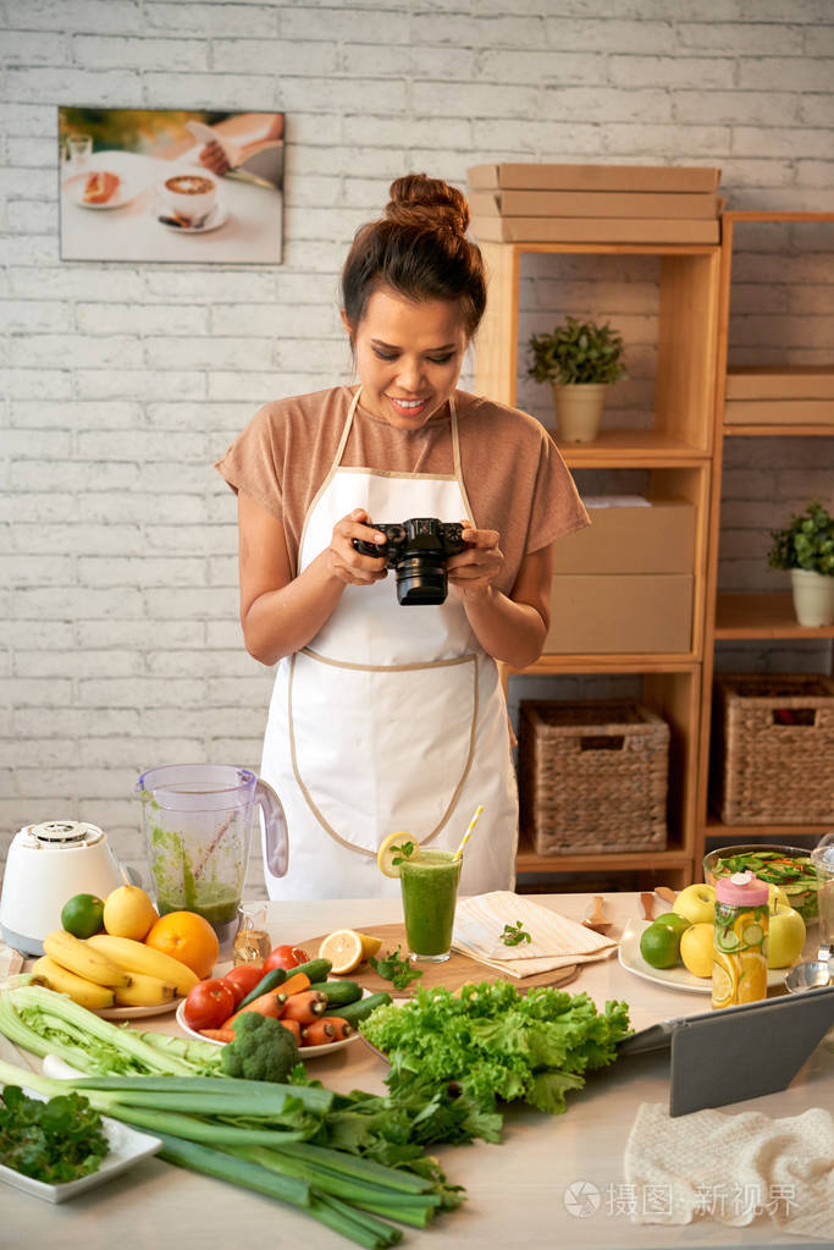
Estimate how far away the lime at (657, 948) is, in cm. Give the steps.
Endpoints: (656, 920), (656, 969)
Actual size ≈ 6.0 cm
Apparent size = 969 - 920 = 49 px
Focal length ≈ 1380 px
Distance = focal length · actual size / apparent size = 1380 · 6.0 / 49 = 169.0 cm
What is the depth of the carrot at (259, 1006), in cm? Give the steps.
Endpoints: (220, 1027), (281, 1013)
Actual size ≈ 6.7 cm
Apparent size = √((281 - 220)² + (1027 - 1013)²) = 63 px
Distance = focal length · actual size / apparent size = 1380 · 6.7 / 63 = 146.8 cm
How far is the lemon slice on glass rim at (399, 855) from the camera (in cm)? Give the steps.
Endpoints: (414, 836), (381, 872)
Actual size ≈ 6.1 cm
Apparent size = √((414 - 381)² + (872 - 836)²) = 49 px
Distance = focal length · actual size / apparent size = 1380 · 6.1 / 49 = 171.8 cm
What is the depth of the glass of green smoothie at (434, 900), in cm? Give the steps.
Endpoints: (431, 851), (431, 962)
Actual size ≈ 13.6 cm
Apparent size = 962 - 851 = 111 px
Distance = focal length · actual size / apparent size = 1380 · 13.6 / 111 = 169.1 cm
